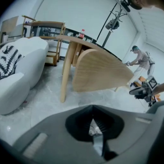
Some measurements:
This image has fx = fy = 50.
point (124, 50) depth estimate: 54 in
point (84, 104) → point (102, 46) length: 42 in
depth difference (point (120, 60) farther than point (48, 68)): 42 in
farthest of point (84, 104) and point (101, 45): point (101, 45)
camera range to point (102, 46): 31 in
